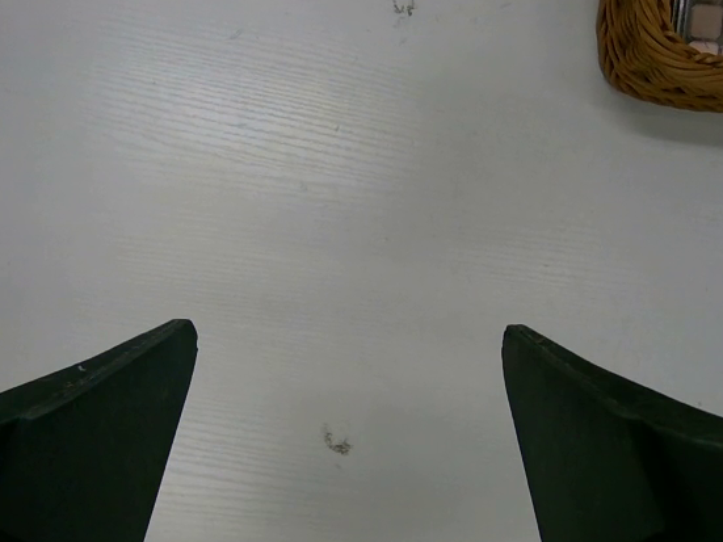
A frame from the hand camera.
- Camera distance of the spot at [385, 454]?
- 31.3 centimetres
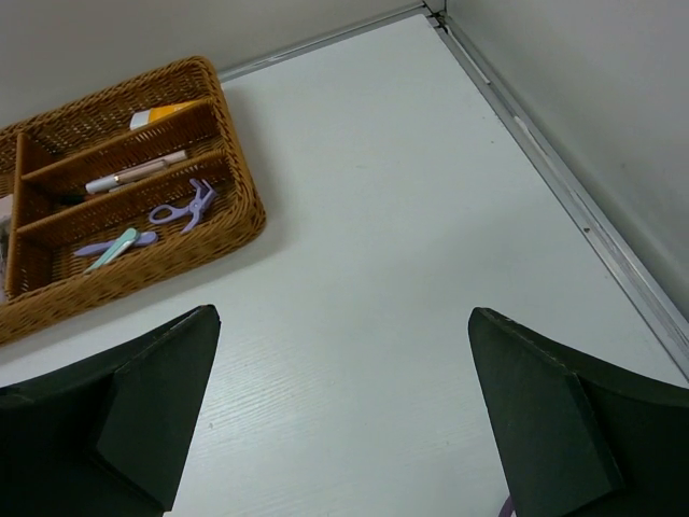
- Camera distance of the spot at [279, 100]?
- 58.5 centimetres
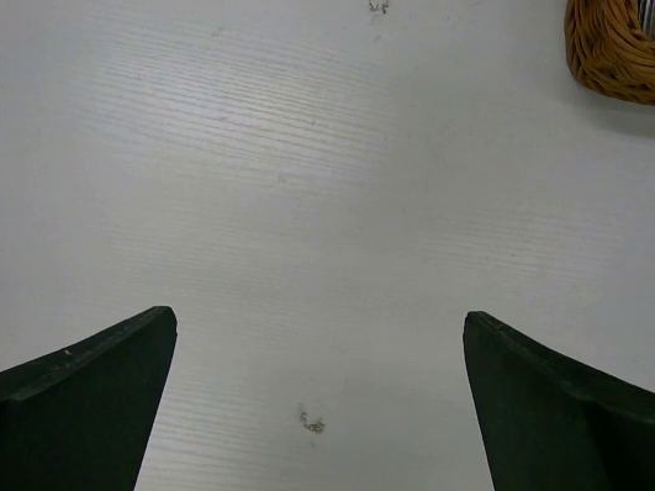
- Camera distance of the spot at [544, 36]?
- 31.7 centimetres
